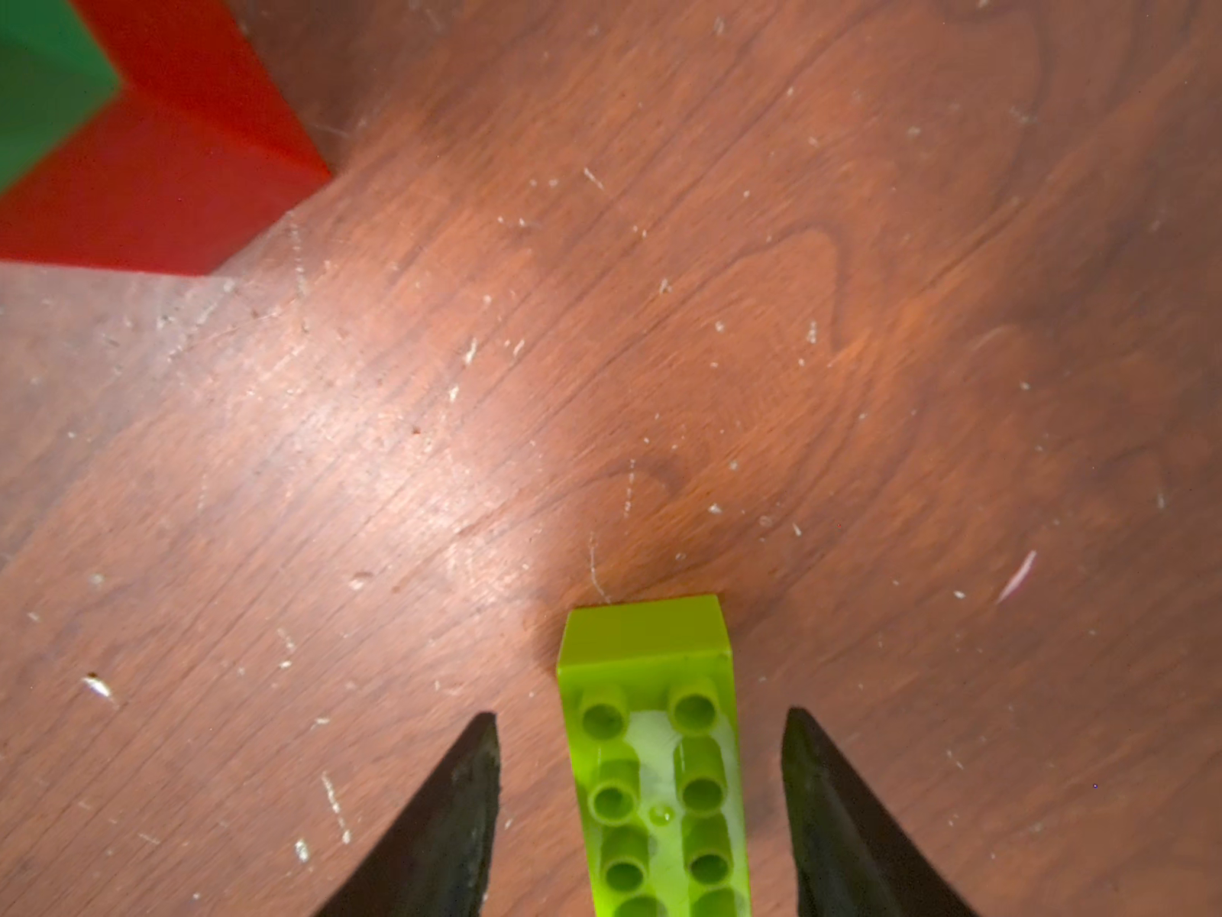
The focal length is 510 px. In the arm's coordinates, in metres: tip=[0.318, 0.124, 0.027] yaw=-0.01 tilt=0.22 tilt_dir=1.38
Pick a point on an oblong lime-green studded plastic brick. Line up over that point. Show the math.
Oblong lime-green studded plastic brick: at (654, 795)
Spot straight below the gripper: (648, 742)
Error right in the image ≈ 0.001 m
Error up in the image ≈ -0.004 m
Image right, in the arm's axes = (cos(yaw), sin(yaw)) = (cos(-0.01), sin(-0.01)) = (1.000, -0.010)
Image up, in the arm's axes = (-sin(yaw), cos(yaw)) = (0.010, 1.000)
Move = error right · image right + error up · image up = 0.001 · (1.000, -0.010) + (-0.004) · (0.010, 1.000) = (0.001, -0.004) m
Goal = tip + move = (0.318, 0.124) + (0.001, -0.004) = (0.319, 0.120) m
Distance to move = √(0.001² + (-0.004)²) = 0.004 m
Already lined up (within 0.02 m)? 0.004 < 0.02, so yes
